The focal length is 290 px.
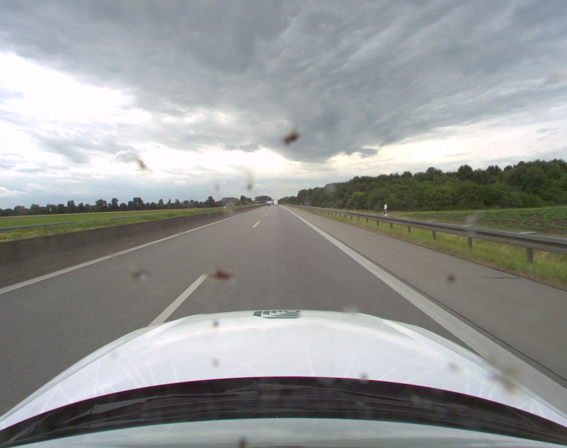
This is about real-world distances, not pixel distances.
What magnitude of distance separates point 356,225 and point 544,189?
73.8m

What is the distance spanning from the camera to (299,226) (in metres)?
18.4

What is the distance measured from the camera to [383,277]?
5.92m

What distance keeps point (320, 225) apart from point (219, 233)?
683cm

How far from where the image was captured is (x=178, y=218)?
16599 mm

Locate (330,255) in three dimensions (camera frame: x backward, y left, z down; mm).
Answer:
(-8376, -1305, 872)

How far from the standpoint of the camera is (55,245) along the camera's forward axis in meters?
7.35

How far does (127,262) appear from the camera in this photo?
790 centimetres

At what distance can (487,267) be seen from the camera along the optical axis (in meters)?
6.75

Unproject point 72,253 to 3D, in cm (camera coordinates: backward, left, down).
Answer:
(-783, 579, 80)

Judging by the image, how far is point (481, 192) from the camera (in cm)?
6365

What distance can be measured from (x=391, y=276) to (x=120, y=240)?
30.0 feet

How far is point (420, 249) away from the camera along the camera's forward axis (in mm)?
9076

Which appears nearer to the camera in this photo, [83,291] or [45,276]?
[83,291]

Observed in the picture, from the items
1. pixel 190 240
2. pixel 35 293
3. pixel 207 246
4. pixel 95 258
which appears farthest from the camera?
pixel 190 240

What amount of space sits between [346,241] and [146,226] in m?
8.47

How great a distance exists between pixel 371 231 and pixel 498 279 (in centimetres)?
917

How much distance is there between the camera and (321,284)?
5.56 m

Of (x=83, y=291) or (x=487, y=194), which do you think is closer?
(x=83, y=291)

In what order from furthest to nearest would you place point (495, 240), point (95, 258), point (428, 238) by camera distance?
point (428, 238), point (95, 258), point (495, 240)

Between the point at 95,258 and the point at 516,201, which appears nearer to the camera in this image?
the point at 95,258

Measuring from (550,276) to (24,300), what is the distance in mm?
9211

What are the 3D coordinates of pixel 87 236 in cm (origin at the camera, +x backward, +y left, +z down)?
(-858, 593, 37)
